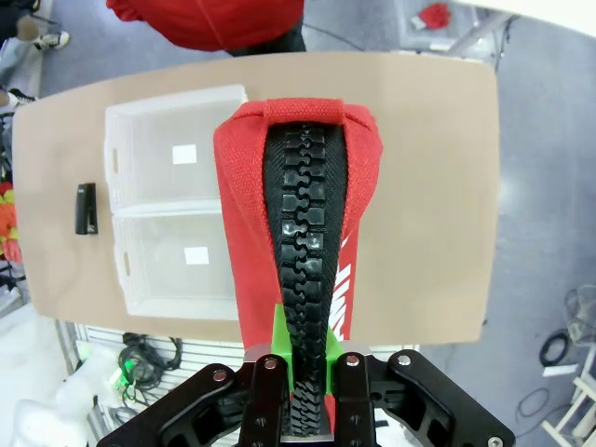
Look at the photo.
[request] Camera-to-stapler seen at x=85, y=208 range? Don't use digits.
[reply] sixty-four centimetres
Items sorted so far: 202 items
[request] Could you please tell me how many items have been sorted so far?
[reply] 202 items
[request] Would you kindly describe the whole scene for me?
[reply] A tan table with rounded corners stands on a grey floor, seen from above. On it are two clear bins with white labels and a small black object, while a gripper holds a red item with a chunky black zipper in front of the camera. Someone in red stands at the far side of the table, and there are cables around the edges of the view.
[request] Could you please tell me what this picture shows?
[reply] It shows a black gripper holding a red fabric item with a large black zipper above a tan table.
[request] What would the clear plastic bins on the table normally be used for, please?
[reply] Holding or sorting small items
